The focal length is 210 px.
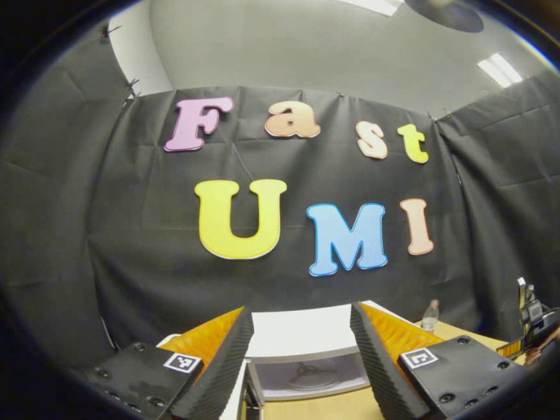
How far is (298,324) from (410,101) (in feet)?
9.512

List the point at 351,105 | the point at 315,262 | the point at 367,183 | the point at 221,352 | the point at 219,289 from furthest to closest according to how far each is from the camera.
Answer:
the point at 351,105 → the point at 367,183 → the point at 315,262 → the point at 219,289 → the point at 221,352

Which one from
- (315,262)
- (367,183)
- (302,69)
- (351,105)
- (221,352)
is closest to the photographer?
(221,352)

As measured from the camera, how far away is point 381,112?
3.414ft

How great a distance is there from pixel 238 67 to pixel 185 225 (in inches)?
85.34

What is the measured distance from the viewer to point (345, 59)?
1.582m

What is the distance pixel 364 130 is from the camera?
3.170 feet

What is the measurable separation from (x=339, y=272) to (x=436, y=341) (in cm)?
74.0

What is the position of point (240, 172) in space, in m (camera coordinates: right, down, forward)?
(-0.161, -0.172, 0.815)

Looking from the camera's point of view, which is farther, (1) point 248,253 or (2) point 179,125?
(2) point 179,125

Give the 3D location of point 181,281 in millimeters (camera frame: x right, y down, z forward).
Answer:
(-362, 288, 658)

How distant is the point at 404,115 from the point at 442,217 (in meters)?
0.782

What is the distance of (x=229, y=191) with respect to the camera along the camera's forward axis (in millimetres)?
772

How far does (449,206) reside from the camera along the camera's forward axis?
0.884m

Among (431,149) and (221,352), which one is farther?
(431,149)

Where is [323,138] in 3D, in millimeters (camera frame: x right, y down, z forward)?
(200, -384, 911)

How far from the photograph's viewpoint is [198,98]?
0.887 m

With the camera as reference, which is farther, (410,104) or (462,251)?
(410,104)

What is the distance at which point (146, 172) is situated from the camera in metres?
0.731

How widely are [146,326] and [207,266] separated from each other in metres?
0.427

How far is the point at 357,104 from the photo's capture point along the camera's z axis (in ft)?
3.354

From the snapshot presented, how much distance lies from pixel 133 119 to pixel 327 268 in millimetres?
1220

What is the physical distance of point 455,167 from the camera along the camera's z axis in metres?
0.945
